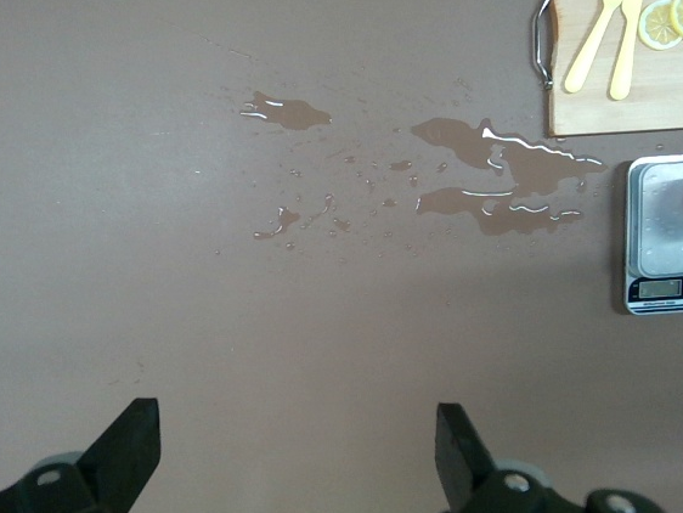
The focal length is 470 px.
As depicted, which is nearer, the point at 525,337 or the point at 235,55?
the point at 235,55

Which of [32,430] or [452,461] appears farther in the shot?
[32,430]

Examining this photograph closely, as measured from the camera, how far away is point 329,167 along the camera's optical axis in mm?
604

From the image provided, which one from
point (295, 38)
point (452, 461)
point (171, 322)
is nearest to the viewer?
point (452, 461)

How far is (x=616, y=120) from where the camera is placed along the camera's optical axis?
59.3 centimetres

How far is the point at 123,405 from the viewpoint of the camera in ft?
2.114

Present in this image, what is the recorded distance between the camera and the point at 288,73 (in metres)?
0.585

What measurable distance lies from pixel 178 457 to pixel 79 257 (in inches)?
12.19

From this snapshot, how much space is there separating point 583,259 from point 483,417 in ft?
0.838

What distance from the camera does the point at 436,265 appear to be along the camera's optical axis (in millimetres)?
629

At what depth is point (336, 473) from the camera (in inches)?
26.32

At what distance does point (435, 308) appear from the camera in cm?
63.8

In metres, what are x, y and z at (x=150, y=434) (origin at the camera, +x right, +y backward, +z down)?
(-0.059, -0.144, 0.055)

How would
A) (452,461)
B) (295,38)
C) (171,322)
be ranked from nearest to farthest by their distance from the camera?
1. (452,461)
2. (295,38)
3. (171,322)

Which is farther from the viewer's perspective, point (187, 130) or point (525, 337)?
point (525, 337)

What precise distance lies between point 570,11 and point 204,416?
0.704 metres

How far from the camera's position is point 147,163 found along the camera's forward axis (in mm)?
596

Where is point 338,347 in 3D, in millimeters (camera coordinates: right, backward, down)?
(-5, -642, 123)

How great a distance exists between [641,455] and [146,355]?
70.7 cm

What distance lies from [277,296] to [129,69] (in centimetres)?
34.3

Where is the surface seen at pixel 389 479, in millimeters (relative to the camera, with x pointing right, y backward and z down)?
(68, -672, 317)

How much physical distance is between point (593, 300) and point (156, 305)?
58.9cm

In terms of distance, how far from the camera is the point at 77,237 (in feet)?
1.990
